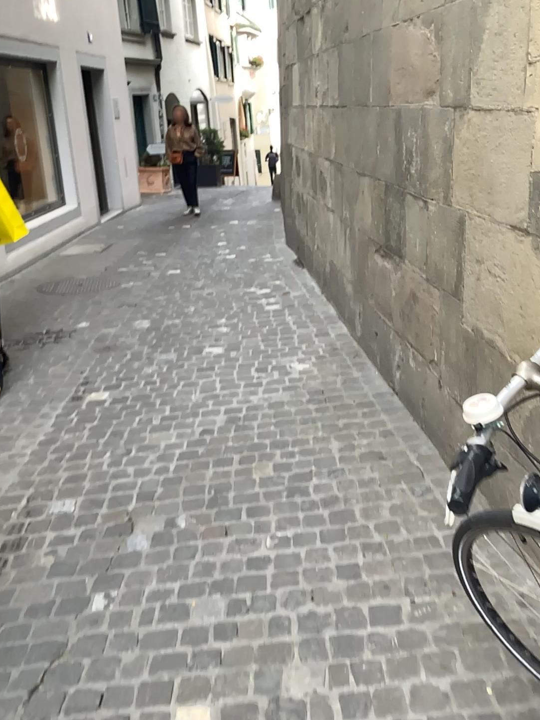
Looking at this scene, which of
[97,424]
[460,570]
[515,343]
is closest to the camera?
[460,570]

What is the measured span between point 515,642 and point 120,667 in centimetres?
107

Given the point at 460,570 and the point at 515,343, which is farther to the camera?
the point at 515,343

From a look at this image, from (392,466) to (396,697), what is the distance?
1259 mm

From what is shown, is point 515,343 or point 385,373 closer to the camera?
point 515,343

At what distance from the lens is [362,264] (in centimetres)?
442

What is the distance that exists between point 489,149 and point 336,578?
144 cm

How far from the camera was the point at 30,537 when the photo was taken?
303 cm

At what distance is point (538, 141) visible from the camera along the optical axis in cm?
216

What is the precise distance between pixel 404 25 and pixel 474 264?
1.17 metres

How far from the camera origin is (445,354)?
10.2 ft

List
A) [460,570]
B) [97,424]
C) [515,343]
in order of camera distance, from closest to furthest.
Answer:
[460,570] < [515,343] < [97,424]

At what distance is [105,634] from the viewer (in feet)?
7.97

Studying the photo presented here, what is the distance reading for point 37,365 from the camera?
195 inches

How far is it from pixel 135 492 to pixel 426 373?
1287 mm

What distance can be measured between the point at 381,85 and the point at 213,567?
2327 mm

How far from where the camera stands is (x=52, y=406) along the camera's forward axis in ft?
14.1

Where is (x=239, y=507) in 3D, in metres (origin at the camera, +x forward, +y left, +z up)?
(3.04, 0.11, -0.55)

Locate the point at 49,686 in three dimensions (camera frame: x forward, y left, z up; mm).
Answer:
(2252, 599, -886)

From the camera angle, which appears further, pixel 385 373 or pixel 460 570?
pixel 385 373

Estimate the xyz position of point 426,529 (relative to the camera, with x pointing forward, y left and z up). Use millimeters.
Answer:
(2748, -532, -577)

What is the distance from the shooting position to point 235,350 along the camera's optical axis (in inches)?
192

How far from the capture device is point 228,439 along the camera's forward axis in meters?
3.64
